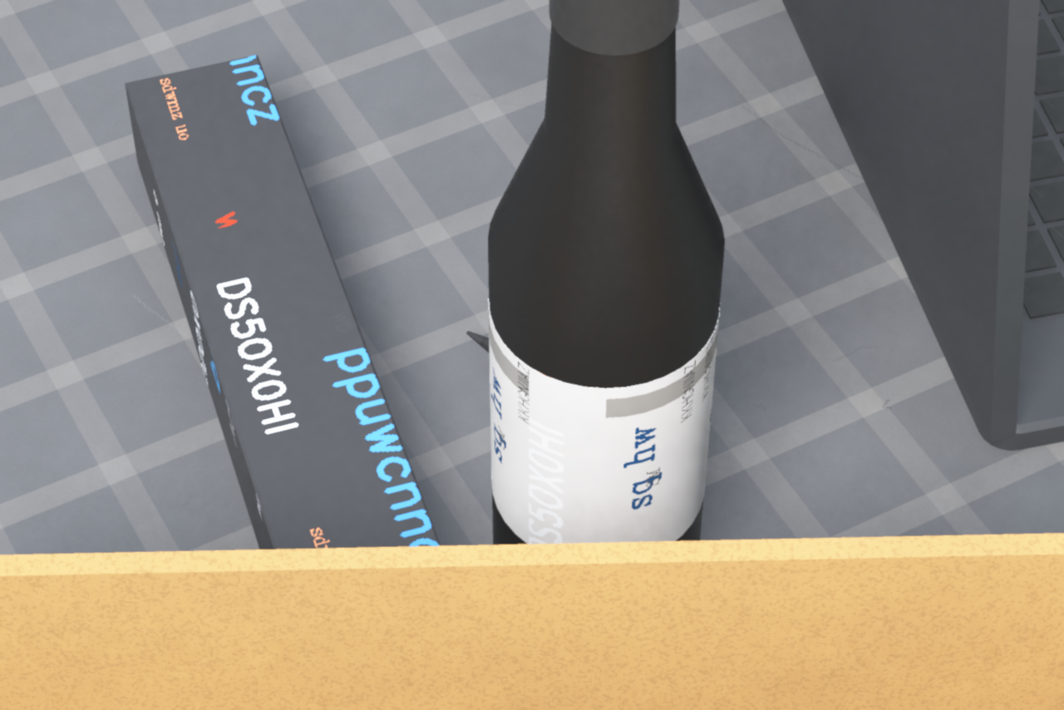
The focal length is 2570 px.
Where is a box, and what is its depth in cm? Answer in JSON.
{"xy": [272, 316], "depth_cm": 76.8}
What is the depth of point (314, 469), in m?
0.730
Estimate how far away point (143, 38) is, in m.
0.905
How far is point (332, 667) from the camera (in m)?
0.636
